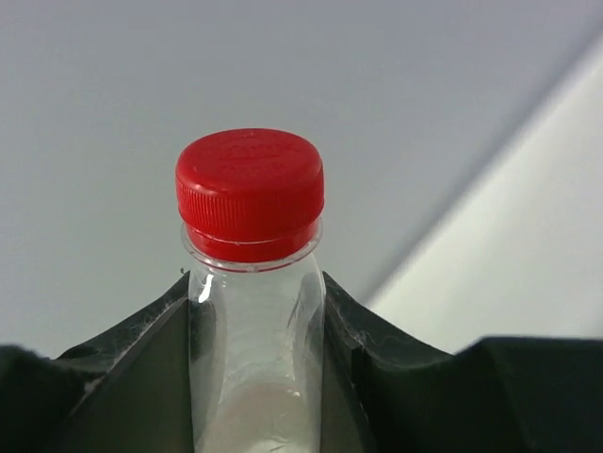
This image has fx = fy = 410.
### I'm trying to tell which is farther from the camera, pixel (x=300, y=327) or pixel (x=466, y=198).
Pixel (x=466, y=198)

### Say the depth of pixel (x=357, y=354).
Approximately 7.3 cm

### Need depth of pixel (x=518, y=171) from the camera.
Approximately 30.9 cm

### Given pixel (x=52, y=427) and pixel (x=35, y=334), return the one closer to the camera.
Pixel (x=52, y=427)

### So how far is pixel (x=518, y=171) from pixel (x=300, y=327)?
Approximately 26.5 cm

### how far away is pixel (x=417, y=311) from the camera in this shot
Approximately 37.3 cm

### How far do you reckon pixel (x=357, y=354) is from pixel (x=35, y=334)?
Approximately 43.1 cm

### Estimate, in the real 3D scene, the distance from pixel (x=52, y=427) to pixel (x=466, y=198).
Approximately 33.8 cm

